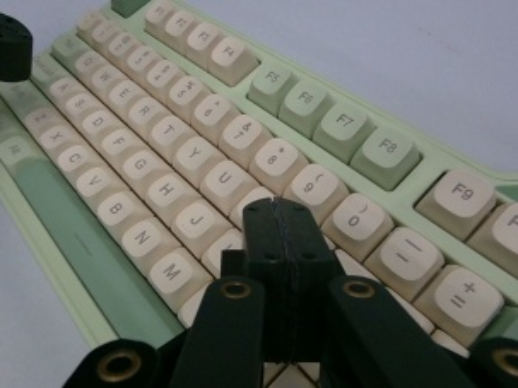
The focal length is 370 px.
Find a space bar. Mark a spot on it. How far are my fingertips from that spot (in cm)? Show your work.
Where the fingertips would meet: at (269, 226), depth: about 11.2 cm
Space bar: at (141, 320), depth: about 12.4 cm
Forward = object depth - fingertip depth = 12.4 - 11.2 = 1.2 cm
Right of the fingertips: about -4.2 cm
Down from the fingertips: about 3.2 cm
Total distance = sqrt(forward^2 + right^2 + down^2) = sqrt(1.2^2 + (-4.2)^2 + 3.2^2) = 5.4 cm
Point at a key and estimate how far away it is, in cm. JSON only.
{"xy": [517, 236], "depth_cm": 10.7}
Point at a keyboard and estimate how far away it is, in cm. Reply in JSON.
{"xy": [164, 125], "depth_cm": 16.3}
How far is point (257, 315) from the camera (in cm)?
6.2
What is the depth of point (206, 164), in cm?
14.9
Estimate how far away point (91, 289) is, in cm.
13.4
